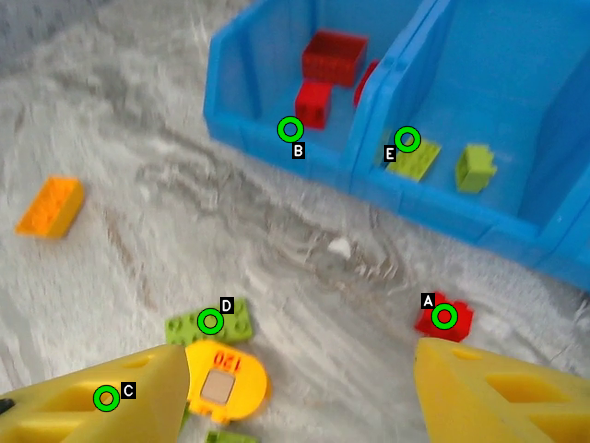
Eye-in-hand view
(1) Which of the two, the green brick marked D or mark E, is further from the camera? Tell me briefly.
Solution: Mark E is farther.
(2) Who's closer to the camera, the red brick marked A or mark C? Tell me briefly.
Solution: Mark C sits closer.
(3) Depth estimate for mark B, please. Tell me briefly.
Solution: I'd estimate 39.3 cm.
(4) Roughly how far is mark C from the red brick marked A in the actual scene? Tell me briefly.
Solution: Around 22.9 cm.
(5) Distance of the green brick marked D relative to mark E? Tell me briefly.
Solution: It's about 26.3 cm.
